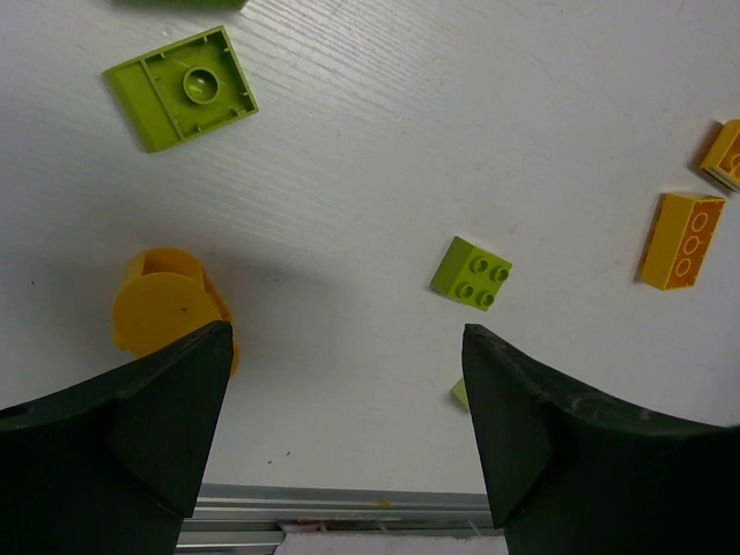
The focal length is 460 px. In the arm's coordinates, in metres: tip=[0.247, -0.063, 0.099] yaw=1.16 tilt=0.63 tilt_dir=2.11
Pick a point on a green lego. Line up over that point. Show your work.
Green lego: at (180, 91)
Where the gripper would land: (282, 253)
Offset right in the picture ≈ -0.038 m
Offset up in the picture ≈ 0.074 m
Picture right, in the arm's axes = (cos(yaw), sin(yaw)) = (cos(1.16), sin(1.16)) = (0.399, 0.917)
Picture up, in the arm's axes = (-sin(yaw), cos(yaw)) = (-0.917, 0.399)
Move = offset right · picture right + offset up · picture up = -0.038 · (0.399, 0.917) + 0.074 · (-0.917, 0.399) = (-0.083, -0.005) m
Target = tip + move = (0.247, -0.063) + (-0.083, -0.005) = (0.164, -0.068) m
Distance to move = √((-0.083)² + (-0.005)²) = 0.083 m
Lined up before moving (within 0.02 m)? 0.083 ≥ 0.02, so no
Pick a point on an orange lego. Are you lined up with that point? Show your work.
Orange lego: at (687, 220)
Where the gripper would land: (282, 253)
Offset right in the picture ≈ 0.256 m
Offset up in the picture ≈ 0.000 m
Picture right, in the arm's axes = (cos(yaw), sin(yaw)) = (cos(1.16), sin(1.16)) = (0.399, 0.917)
Picture up, in the arm's axes = (-sin(yaw), cos(yaw)) = (-0.917, 0.399)
Move = offset right · picture right + offset up · picture up = 0.256 · (0.399, 0.917) + 0.000 · (-0.917, 0.399) = (0.102, 0.235) m
Target = tip + move = (0.247, -0.063) + (0.102, 0.235) = (0.349, 0.172) m
Distance to move = √(0.102² + 0.235²) = 0.256 m
Lined up (within 0.02 m)? 0.256 ≥ 0.02, so no
